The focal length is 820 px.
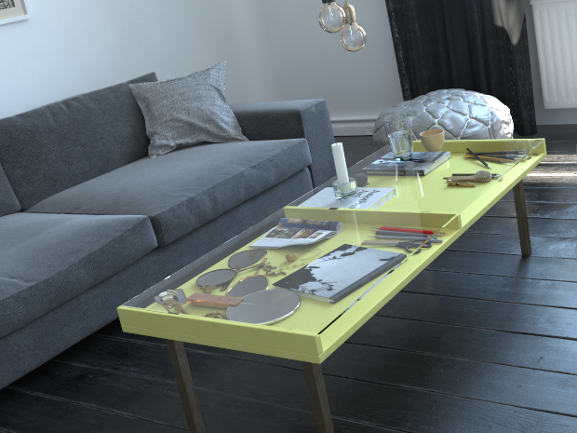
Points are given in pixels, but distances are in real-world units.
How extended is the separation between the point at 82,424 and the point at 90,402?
0.36 feet

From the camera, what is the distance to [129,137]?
377 cm

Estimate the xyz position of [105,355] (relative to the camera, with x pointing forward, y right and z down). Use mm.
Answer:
(2798, -596, 451)

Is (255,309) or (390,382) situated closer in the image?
(390,382)

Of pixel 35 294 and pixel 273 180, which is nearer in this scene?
pixel 35 294

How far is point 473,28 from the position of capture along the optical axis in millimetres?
4147

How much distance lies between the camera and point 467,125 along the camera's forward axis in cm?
359

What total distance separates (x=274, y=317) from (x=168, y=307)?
152 centimetres

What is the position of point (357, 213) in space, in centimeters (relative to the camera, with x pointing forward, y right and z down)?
(1106, 94, -4)

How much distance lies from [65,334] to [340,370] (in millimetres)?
909

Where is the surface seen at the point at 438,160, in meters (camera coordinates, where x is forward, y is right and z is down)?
(10.77, 2.00, -0.74)

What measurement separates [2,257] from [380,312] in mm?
1230

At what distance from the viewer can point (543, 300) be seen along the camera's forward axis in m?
2.50

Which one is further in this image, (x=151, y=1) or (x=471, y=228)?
(x=151, y=1)

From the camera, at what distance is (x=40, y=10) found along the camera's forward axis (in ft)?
12.8

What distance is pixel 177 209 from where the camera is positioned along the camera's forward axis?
300 centimetres

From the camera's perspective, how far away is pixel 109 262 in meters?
2.76

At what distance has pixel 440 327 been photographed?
8.12 ft

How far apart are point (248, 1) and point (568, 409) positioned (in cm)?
368

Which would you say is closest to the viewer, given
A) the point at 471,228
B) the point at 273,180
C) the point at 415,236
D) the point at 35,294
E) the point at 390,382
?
the point at 390,382

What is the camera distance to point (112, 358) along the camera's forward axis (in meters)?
2.76

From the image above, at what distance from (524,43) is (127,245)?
7.70 feet

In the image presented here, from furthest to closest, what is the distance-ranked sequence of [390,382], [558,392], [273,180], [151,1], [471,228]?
1. [151,1]
2. [273,180]
3. [471,228]
4. [390,382]
5. [558,392]
